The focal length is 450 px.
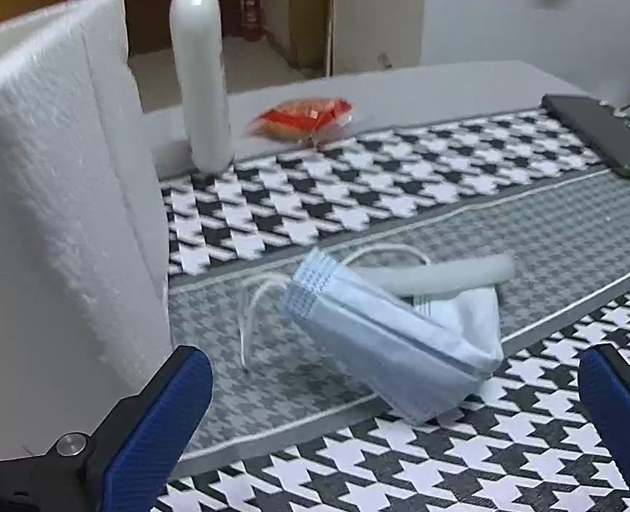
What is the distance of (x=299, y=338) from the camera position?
22.9 centimetres

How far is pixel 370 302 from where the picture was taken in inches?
6.77

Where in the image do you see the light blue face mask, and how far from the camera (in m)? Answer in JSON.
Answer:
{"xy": [391, 338], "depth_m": 0.168}

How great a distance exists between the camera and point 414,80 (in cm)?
49.7

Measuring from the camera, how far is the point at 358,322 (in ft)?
0.56

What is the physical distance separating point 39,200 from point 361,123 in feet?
1.15

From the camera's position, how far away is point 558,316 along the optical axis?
22.3 cm

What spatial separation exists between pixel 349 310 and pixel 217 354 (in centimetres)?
8.8

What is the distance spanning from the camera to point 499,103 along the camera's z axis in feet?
1.46

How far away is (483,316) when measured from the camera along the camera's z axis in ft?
0.65

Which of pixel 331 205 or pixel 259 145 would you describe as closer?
pixel 331 205

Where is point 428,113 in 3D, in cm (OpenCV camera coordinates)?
(11.1, -14.2, 42.2)

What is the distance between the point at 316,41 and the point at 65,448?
9.674 ft

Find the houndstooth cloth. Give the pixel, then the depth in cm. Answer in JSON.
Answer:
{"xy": [391, 499], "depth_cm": 16.2}

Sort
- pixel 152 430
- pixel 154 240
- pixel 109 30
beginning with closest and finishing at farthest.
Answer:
pixel 152 430
pixel 109 30
pixel 154 240

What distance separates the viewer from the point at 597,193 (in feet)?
1.01

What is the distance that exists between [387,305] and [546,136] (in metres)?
0.32

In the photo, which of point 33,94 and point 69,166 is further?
point 69,166

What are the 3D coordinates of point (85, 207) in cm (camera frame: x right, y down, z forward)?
(-7.3, -1.3, 12.8)
